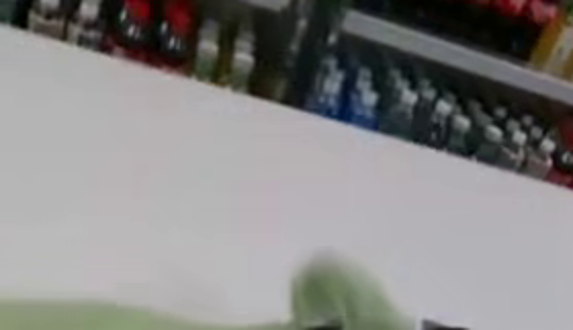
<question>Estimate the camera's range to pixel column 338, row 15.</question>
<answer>Around 118.6 centimetres</answer>
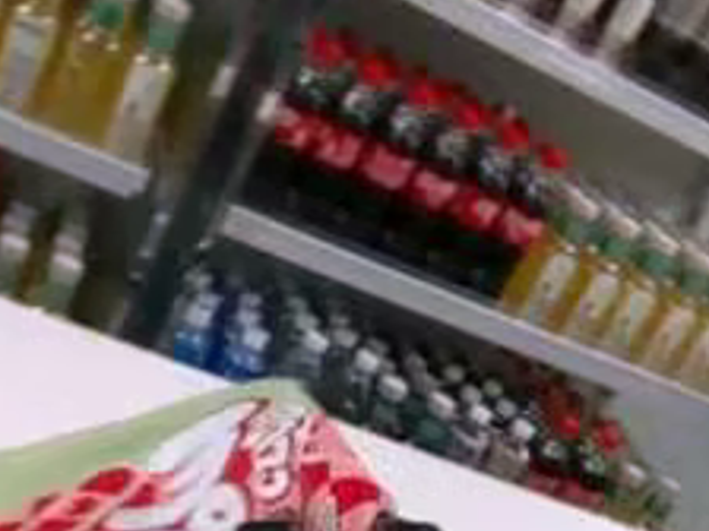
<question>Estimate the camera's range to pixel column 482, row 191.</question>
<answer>Around 141.3 centimetres</answer>
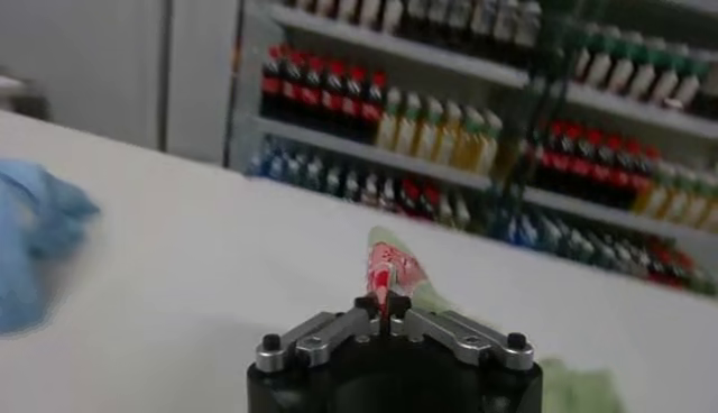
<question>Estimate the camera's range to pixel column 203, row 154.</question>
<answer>Around 201.3 centimetres</answer>
